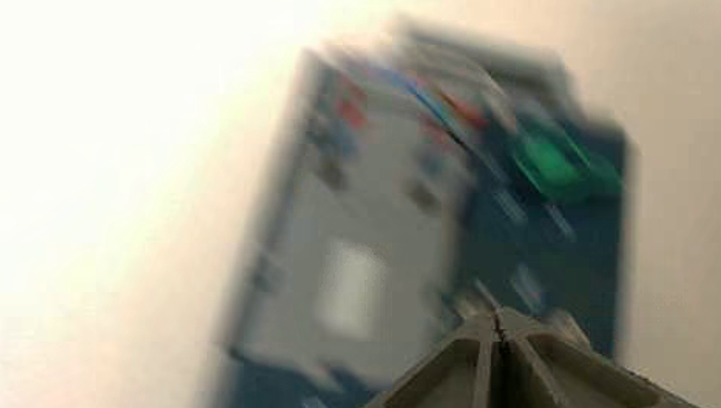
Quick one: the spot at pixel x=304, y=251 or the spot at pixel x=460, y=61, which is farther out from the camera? the spot at pixel x=460, y=61
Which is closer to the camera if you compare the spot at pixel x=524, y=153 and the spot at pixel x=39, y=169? the spot at pixel x=524, y=153
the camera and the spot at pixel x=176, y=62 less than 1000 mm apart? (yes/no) yes
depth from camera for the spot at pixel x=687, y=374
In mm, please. approximately 452 mm
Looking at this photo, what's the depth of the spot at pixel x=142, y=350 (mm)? approximately 452 mm
